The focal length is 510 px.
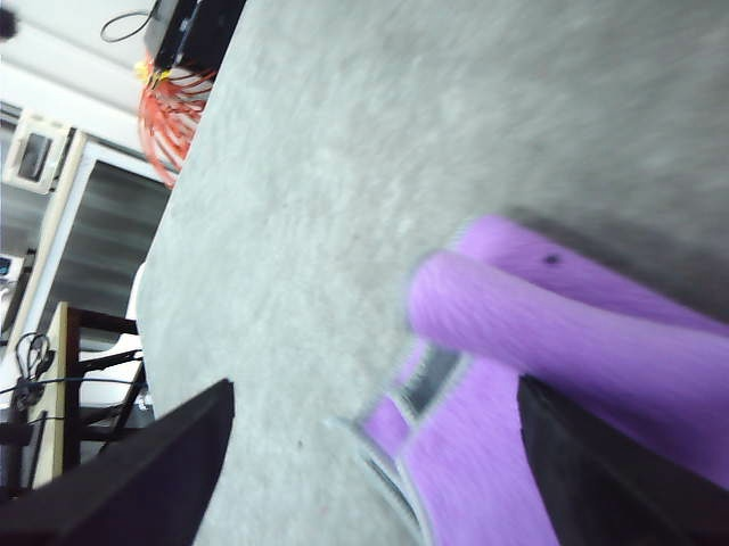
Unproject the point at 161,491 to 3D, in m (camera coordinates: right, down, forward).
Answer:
(-0.037, 0.038, 0.089)

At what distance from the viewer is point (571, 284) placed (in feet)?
0.54

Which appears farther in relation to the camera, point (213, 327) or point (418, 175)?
point (213, 327)

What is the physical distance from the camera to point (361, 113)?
0.33 metres

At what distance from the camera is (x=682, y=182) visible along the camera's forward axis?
0.16m

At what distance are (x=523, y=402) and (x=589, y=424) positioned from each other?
23 millimetres

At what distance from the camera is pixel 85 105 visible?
6.311 feet

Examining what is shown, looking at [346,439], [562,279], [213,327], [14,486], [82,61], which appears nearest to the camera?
[562,279]

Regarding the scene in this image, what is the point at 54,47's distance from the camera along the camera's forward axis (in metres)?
1.78

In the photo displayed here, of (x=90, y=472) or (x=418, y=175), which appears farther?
(x=418, y=175)

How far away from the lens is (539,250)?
0.576 feet

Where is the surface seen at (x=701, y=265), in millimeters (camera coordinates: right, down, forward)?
(96, -2, 152)

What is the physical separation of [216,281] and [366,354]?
0.24 metres

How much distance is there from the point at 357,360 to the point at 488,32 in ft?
0.58

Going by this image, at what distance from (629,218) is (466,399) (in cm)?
8.4

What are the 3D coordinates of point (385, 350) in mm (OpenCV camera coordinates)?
(6, 39, 255)

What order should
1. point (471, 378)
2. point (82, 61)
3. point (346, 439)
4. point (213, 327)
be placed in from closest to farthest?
point (471, 378) < point (346, 439) < point (213, 327) < point (82, 61)

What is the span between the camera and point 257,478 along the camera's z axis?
319 millimetres

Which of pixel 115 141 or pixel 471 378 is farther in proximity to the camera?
pixel 115 141

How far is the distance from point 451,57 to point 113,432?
57.92 inches

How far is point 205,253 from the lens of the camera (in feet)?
1.67

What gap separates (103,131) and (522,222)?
7.136ft

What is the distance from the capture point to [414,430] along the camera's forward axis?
0.675 ft
